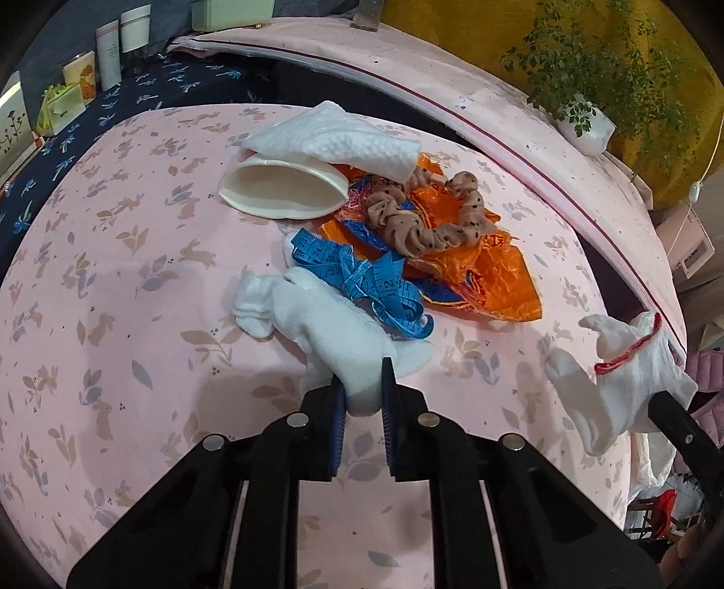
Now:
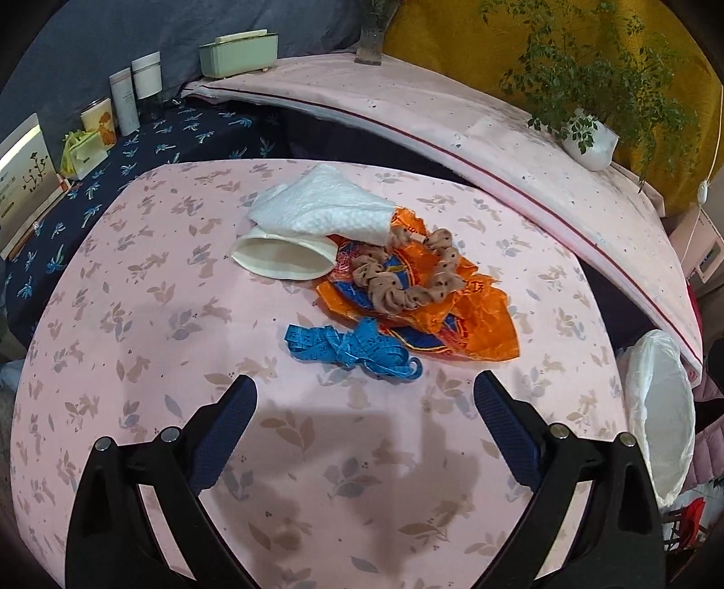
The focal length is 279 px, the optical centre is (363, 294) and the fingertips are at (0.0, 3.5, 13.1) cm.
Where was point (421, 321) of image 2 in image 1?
[449, 267]
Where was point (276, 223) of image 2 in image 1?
[282, 147]
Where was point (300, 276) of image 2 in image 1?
[301, 214]
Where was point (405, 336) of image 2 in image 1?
[421, 288]
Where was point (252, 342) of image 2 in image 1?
[240, 292]
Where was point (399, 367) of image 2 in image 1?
[408, 323]
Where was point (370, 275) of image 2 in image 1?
[389, 212]
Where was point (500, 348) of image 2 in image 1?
[522, 307]
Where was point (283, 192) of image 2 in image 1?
[286, 121]
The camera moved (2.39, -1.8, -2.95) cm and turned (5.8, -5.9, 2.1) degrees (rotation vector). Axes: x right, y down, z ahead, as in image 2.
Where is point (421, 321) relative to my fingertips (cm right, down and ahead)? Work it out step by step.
Same point in image 1: (449, 267)
Lens distortion: small
Without the rotation = (449, 267) rotated by (-5.8, 5.9, -2.1) degrees = (480, 291)
Disparity in x = 480 - 421 = 59 px
Pixels from centre = 480 - 363 = 117 px
Depth = (focal length * move right - pixels from centre * move ahead) / disparity = (279 * 2.39 - 117 * (-2.95)) / 59 = (666.81 - (-345.15)) / 59 = 1011.96 / 59 = 17.2 cm
Right of the camera ~ 3.7 cm
Down from the camera ~ 1.7 cm
From the fingertips = (right, down, depth) - fingertips = (3.7, 1.7, 17.2) - (0.0, 3.5, 13.1) = (3.7, -1.8, 4.1) cm
If I closed now, would that point be between the fingertips? no
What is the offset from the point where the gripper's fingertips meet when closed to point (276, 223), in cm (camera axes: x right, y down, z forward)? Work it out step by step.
Same point in image 1: (282, 147)
Lens distortion: too large to triangulate
Estimated depth ~ 17.1 cm
Right of the camera ~ -5.6 cm
Down from the camera ~ -4.6 cm
From the fingertips = (right, down, depth) - fingertips = (-5.6, -4.6, 17.1) - (0.0, 3.5, 13.1) = (-5.6, -8.1, 4.0) cm
If I closed now, would that point be between the fingertips? no
